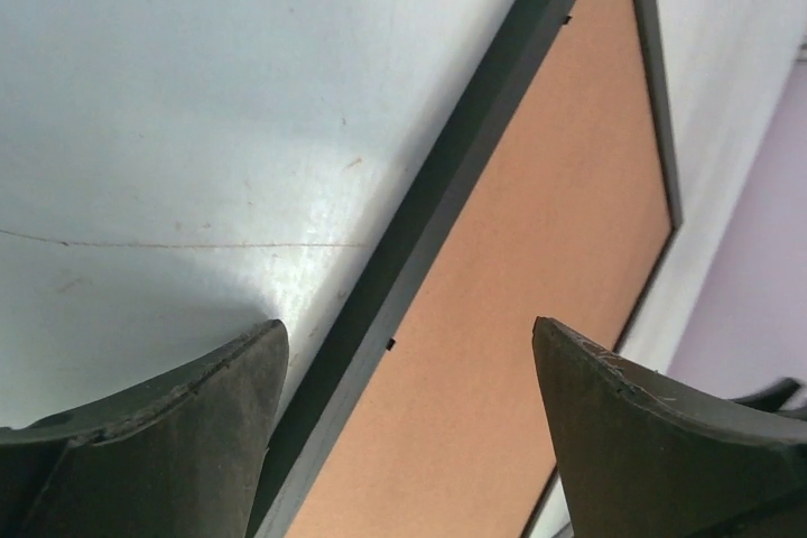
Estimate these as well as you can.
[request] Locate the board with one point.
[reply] <557, 224>
